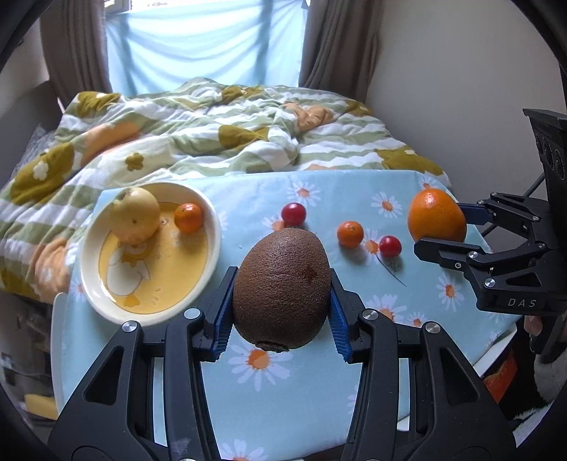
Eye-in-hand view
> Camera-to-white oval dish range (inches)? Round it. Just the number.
11
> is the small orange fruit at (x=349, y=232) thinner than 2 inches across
yes
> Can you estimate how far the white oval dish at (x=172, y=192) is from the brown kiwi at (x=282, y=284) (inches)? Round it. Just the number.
10
